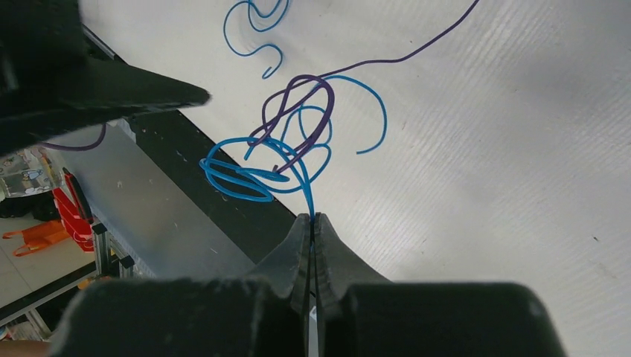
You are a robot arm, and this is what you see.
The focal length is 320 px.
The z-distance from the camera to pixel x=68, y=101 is 0.153 m.
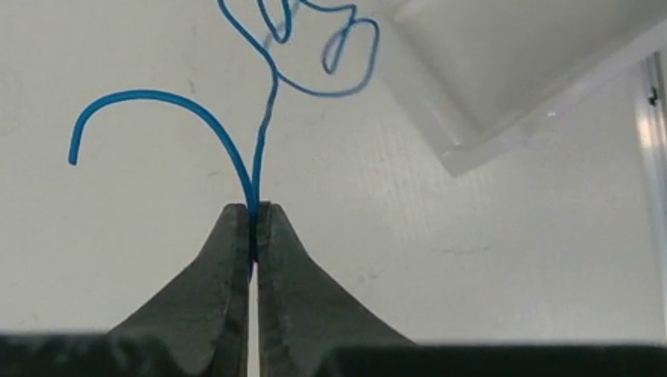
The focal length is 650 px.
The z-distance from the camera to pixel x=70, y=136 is 0.528 m.
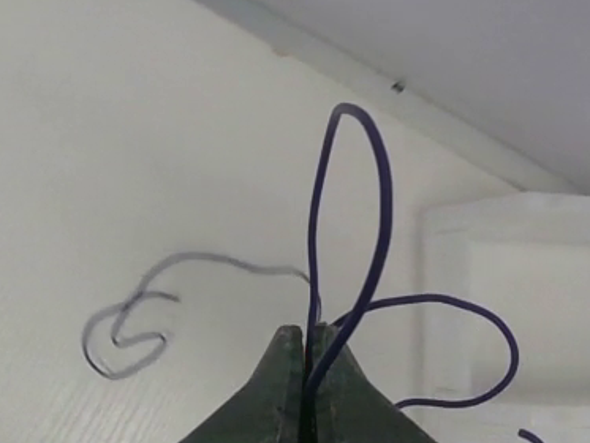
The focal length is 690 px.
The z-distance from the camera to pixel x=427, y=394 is 0.406 m.
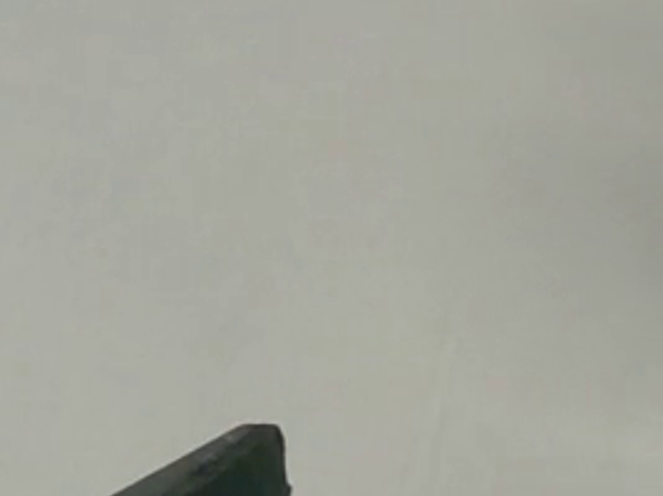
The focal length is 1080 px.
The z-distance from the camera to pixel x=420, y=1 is 0.446 m.
